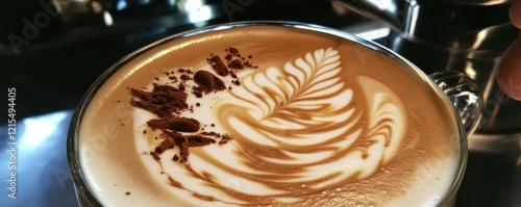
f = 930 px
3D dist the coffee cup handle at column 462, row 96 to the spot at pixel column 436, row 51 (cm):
7.2
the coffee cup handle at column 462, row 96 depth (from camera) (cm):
26.1
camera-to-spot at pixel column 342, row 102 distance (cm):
23.9
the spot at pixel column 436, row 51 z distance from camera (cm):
33.0
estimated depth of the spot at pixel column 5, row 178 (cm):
28.3
